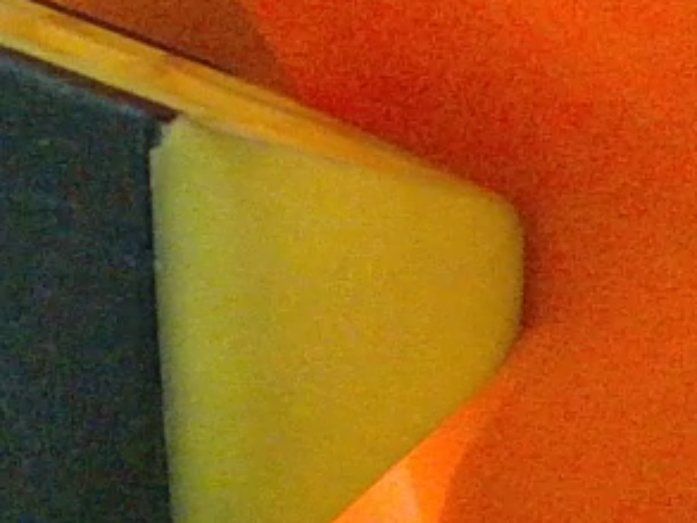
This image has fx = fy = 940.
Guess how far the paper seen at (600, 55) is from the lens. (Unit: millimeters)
75

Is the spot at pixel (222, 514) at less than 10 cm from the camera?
Yes.

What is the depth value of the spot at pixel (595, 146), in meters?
0.077

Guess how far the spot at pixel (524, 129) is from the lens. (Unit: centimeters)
8.2

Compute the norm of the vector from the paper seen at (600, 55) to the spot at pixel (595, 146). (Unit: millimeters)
7

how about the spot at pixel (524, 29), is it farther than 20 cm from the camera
No.

